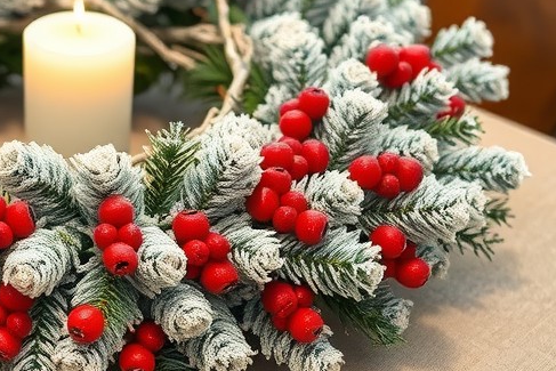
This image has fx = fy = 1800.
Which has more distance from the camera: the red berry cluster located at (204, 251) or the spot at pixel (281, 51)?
My answer is the spot at pixel (281, 51).
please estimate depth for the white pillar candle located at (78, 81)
Close to 116.9 cm.
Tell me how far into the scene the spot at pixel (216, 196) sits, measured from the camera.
The camera is 105.4 cm from the spot at pixel (216, 196).
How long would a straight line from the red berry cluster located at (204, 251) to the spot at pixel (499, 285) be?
It's about 23.6 cm.
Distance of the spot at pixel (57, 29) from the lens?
The camera is 119.7 cm from the spot at pixel (57, 29).
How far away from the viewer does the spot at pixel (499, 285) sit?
Its depth is about 114.9 cm.
